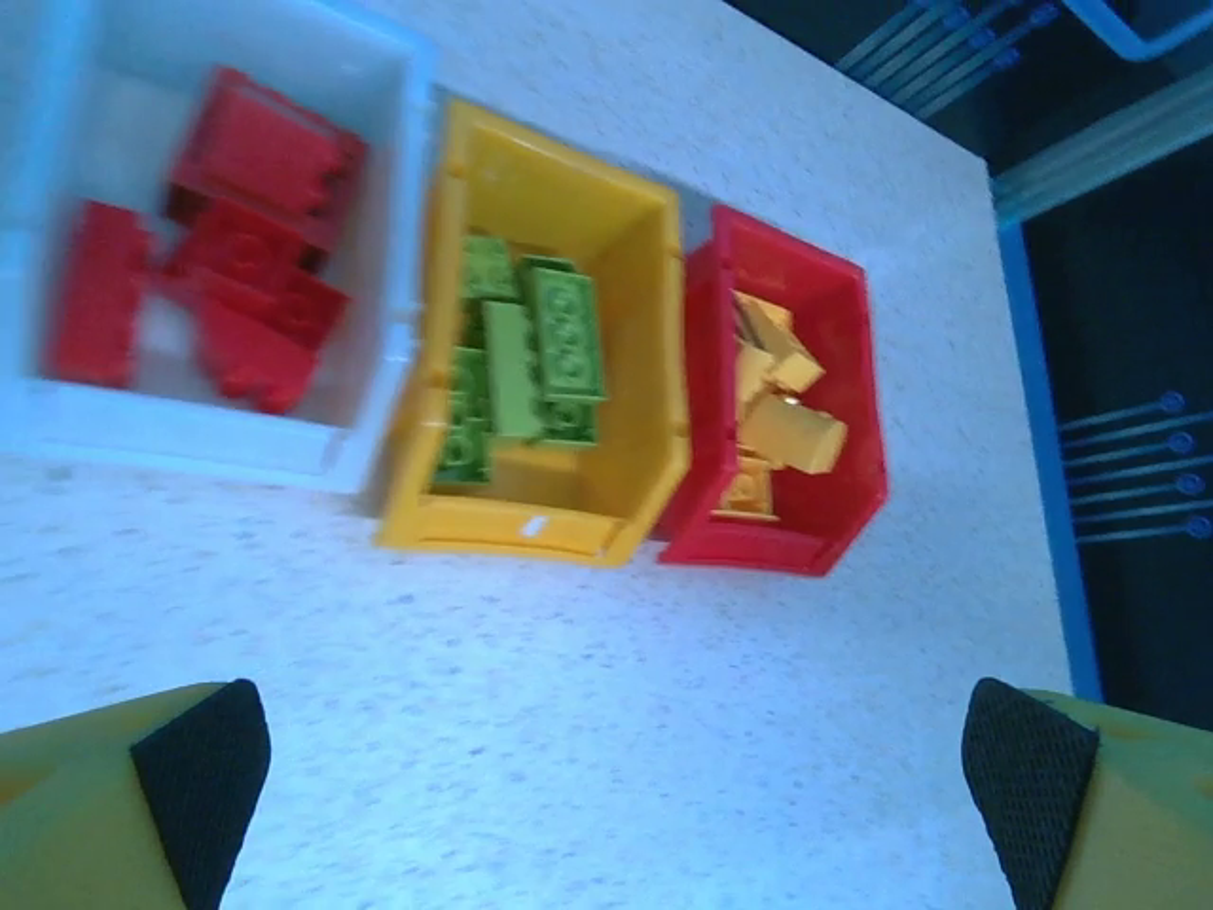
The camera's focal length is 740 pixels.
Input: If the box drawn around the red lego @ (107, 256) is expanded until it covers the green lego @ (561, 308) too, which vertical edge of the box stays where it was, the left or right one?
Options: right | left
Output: left
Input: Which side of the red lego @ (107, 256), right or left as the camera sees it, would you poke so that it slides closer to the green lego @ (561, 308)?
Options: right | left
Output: left
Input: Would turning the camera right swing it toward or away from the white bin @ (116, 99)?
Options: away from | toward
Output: away from
